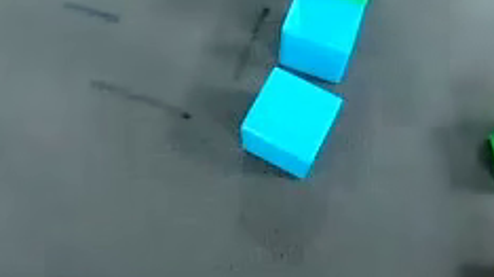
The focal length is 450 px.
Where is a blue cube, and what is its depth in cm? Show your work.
Pixel: (290, 119)
Opposite edges: (254, 104), (324, 139)
Size in the image = sqrt((324 - 254)^2 + (139 - 104)^2) = 78 px
Real size: about 3.0 cm
Depth = focal length * real size / size in the image = 450 * 3.0 / 78 = 17.3 cm
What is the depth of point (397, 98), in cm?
19.2
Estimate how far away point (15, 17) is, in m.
0.229
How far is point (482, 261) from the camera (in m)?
0.170
